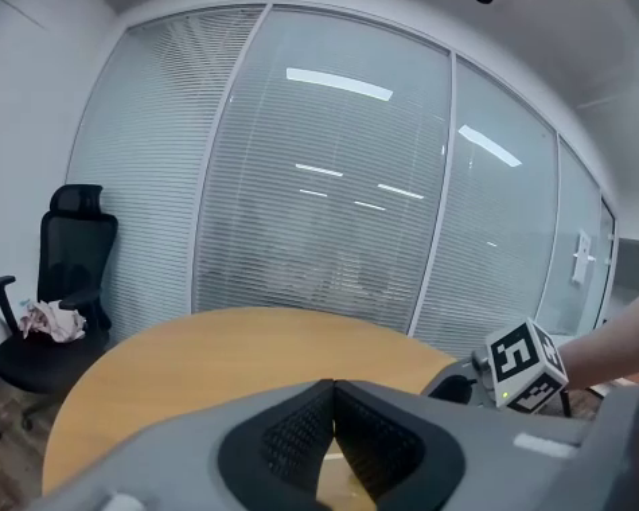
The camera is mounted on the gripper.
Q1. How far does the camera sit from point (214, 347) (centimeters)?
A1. Estimated at 44.3 cm.

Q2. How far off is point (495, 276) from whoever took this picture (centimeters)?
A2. 95.1 cm.

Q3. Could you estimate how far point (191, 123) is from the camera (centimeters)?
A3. Estimated at 83.4 cm.

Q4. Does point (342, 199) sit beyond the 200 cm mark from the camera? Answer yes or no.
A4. no

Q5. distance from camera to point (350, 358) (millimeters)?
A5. Approximately 511 mm.

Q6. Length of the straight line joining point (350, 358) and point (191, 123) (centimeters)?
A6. About 122.2 cm apart.

